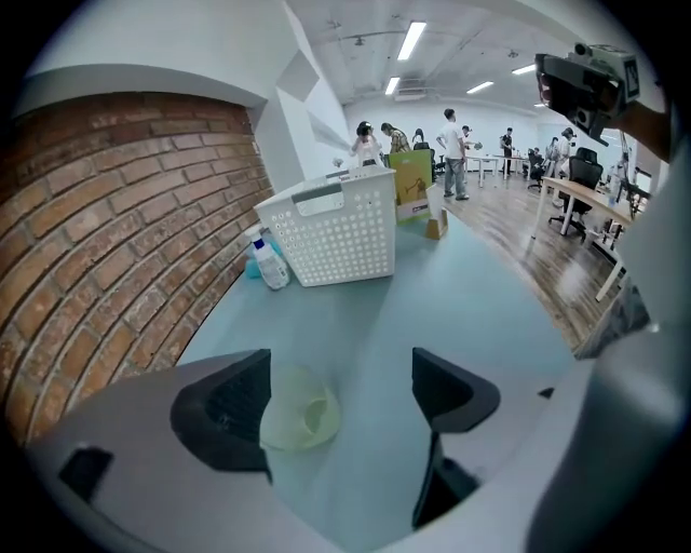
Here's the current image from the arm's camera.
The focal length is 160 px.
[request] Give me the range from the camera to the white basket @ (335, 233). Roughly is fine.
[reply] 29 cm
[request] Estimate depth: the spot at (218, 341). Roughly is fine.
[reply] 30 cm
